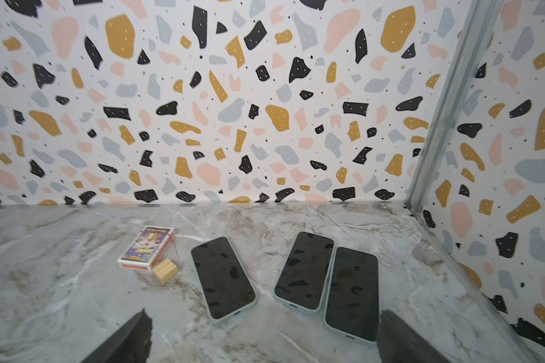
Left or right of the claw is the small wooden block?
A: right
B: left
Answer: B
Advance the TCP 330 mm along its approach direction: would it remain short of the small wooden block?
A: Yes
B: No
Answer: B
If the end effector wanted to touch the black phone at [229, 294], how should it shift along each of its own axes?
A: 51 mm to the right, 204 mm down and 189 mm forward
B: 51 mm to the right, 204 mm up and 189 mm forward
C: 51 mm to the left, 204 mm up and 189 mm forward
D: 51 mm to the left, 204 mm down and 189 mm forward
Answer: D
